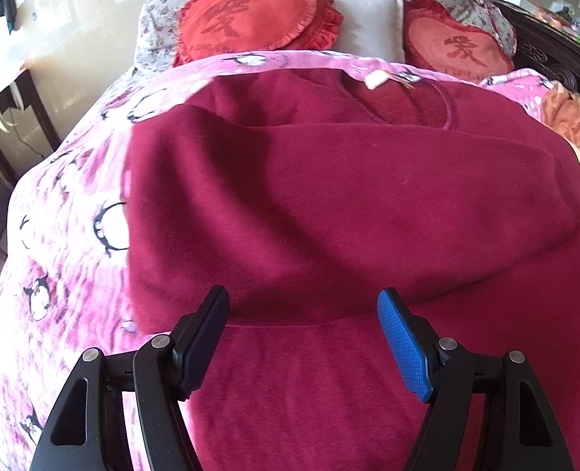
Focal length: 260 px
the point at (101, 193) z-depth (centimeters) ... 18.1
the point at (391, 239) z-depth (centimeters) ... 14.1
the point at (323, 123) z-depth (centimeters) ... 16.5
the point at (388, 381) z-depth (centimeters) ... 11.8
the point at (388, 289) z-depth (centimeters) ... 10.6
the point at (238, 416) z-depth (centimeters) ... 11.5
